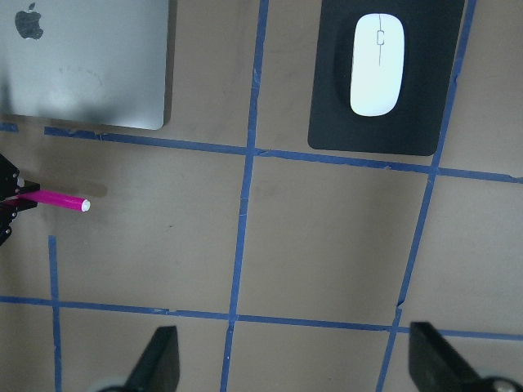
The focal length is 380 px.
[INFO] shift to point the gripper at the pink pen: 11 inches to the left; 1 inch up.
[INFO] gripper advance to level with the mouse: 11 inches.
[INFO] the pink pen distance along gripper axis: 11 inches.
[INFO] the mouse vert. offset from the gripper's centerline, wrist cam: 7 inches up.
